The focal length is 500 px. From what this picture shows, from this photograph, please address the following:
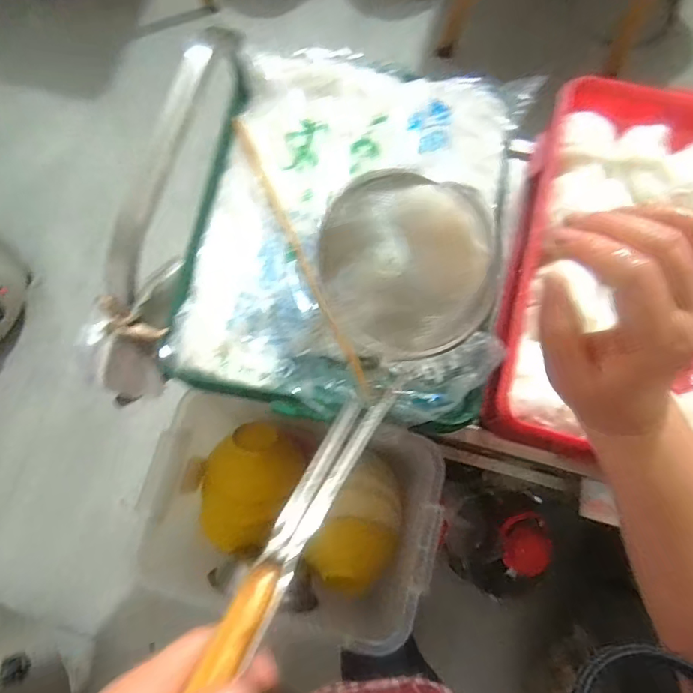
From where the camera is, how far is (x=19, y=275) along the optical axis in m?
1.425

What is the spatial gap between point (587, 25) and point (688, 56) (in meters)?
0.498

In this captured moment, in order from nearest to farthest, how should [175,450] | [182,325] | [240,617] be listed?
[240,617] < [182,325] < [175,450]

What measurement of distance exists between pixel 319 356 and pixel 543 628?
90.4 centimetres

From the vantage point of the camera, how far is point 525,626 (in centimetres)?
112.9

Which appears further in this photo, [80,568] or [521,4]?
[521,4]

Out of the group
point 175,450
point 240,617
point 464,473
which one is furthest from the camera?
point 464,473

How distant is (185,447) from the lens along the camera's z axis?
33.64 inches

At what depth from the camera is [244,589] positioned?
0.279 metres

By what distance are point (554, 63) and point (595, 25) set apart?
16.9cm

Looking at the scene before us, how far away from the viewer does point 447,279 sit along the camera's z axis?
47.8 cm

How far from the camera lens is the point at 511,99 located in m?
0.663

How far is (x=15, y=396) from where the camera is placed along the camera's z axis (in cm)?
140.4

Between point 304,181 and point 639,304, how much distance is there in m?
0.482

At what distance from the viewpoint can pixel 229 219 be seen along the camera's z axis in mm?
629

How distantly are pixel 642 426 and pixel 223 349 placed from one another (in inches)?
17.47

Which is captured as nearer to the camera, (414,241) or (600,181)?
(414,241)

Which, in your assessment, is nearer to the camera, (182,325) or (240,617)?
(240,617)

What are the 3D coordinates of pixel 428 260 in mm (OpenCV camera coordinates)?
(77, -81, 474)

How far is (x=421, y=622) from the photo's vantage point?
4.101 feet

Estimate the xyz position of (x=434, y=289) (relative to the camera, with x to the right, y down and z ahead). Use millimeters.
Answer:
(85, -55, 481)

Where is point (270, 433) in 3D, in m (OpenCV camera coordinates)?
(-0.145, 0.164, 0.935)

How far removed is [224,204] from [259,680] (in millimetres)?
534
